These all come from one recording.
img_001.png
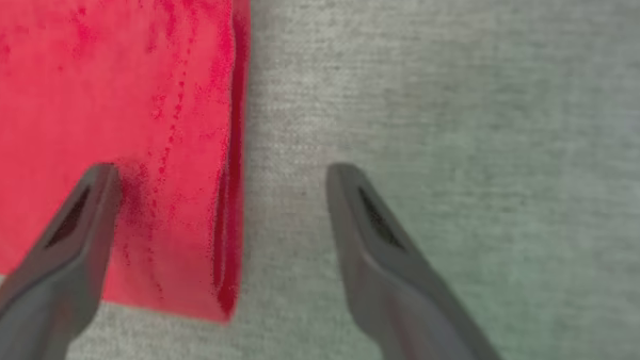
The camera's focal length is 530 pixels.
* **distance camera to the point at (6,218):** 4.7 in
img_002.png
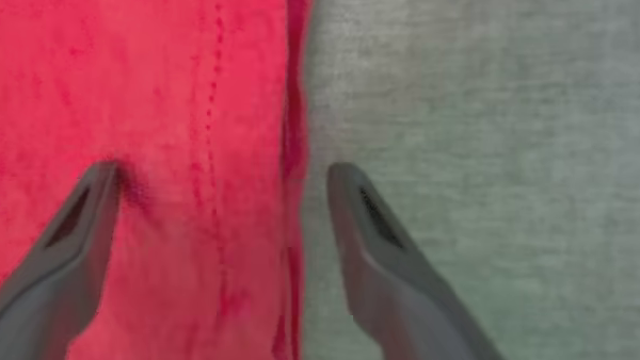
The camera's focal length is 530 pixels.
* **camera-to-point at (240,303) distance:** 4.5 in
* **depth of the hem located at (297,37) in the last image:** 4.1 in
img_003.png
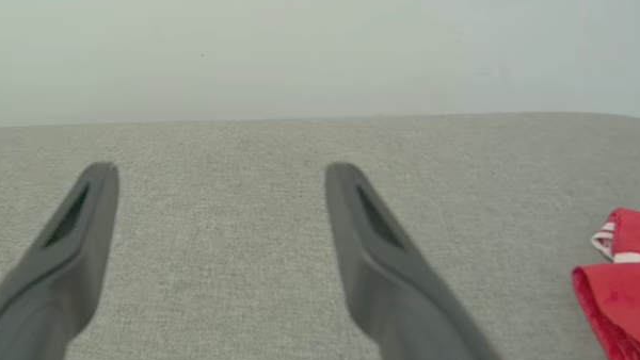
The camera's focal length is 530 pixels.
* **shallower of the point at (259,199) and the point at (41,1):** the point at (259,199)
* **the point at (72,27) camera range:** 23.6 in
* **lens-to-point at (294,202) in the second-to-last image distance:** 4.4 in
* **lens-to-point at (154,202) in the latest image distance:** 14.9 in
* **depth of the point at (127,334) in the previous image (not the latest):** 4.7 in
